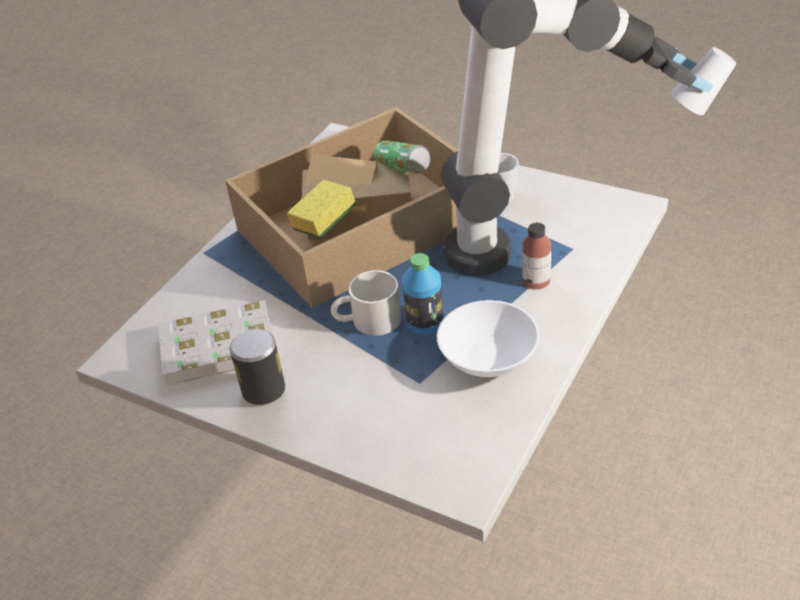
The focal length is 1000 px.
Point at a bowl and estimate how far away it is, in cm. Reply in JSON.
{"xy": [488, 338], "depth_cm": 170.2}
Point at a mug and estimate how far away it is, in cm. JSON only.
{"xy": [372, 313], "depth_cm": 170.3}
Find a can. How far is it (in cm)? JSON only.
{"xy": [402, 156], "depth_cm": 188.6}
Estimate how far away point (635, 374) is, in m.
2.821
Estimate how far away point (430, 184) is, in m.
2.055
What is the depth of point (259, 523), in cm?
254.8
